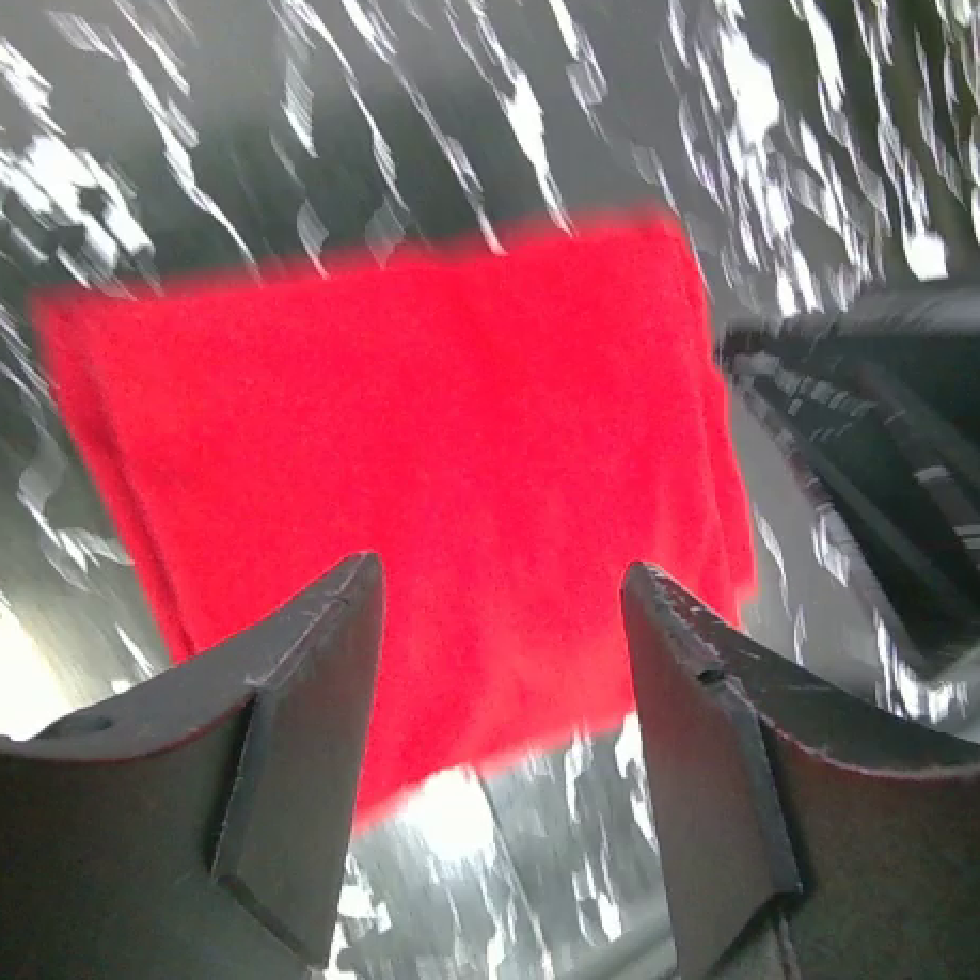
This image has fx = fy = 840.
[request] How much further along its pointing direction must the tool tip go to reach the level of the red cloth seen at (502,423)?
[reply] 5.8 in
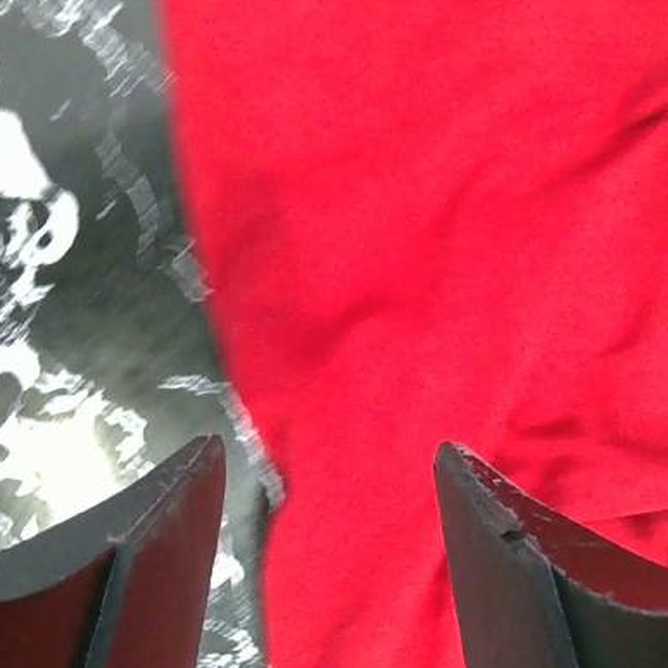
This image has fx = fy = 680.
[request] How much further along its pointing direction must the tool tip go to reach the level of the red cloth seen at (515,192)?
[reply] 4.5 in
